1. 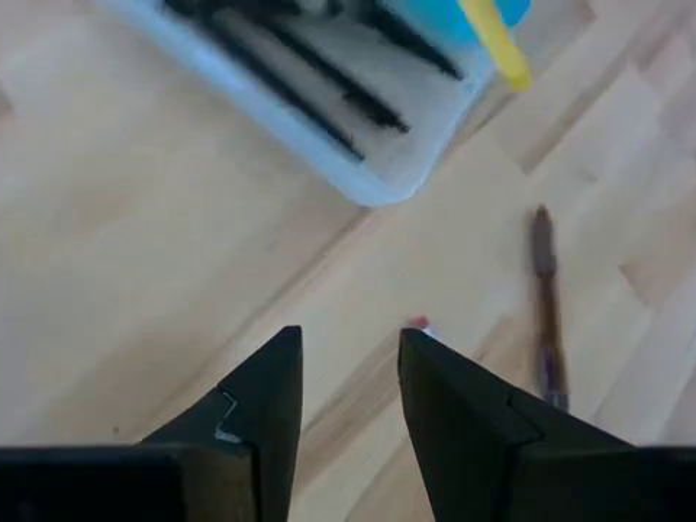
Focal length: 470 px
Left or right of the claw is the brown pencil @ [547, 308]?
right
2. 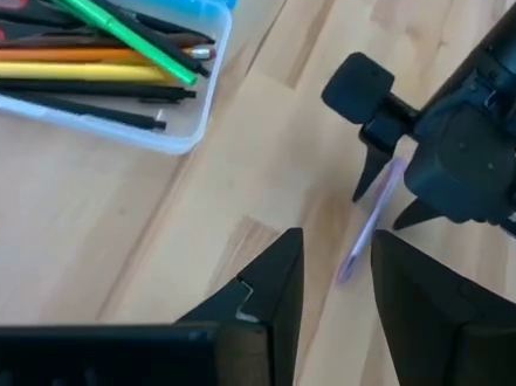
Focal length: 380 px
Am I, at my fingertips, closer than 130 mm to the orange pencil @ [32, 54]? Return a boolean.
false
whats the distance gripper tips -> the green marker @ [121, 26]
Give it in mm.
267 mm
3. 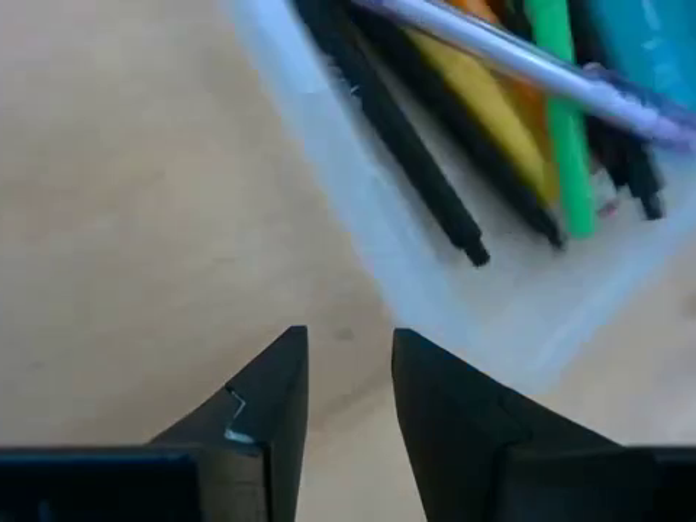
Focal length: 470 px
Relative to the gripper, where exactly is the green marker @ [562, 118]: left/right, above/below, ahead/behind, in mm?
81 mm right; 48 mm up; 81 mm forward
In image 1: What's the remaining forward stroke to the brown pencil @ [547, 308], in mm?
167 mm
